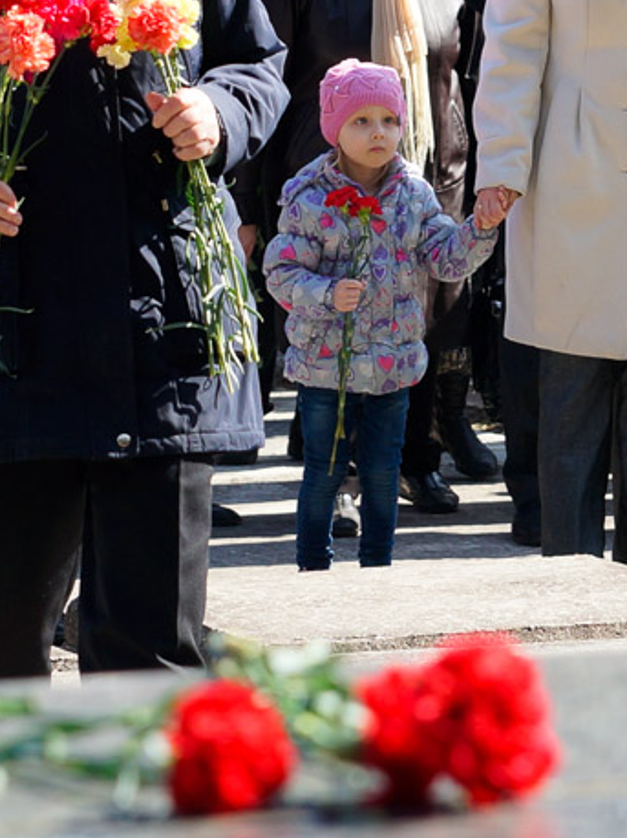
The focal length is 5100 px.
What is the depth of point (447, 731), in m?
3.740
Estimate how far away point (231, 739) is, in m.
3.699
